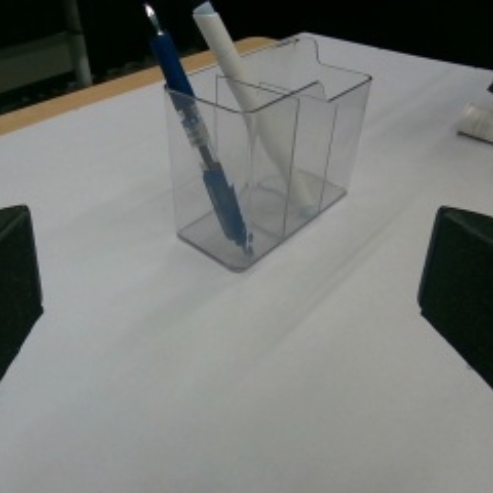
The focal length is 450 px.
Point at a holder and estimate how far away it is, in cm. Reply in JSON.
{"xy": [282, 142], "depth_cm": 23.7}
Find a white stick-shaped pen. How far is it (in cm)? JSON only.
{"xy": [224, 58], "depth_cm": 25.5}
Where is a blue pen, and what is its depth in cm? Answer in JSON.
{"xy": [222, 192], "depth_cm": 24.6}
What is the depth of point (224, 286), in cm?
26.5
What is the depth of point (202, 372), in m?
0.220
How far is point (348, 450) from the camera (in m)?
0.187
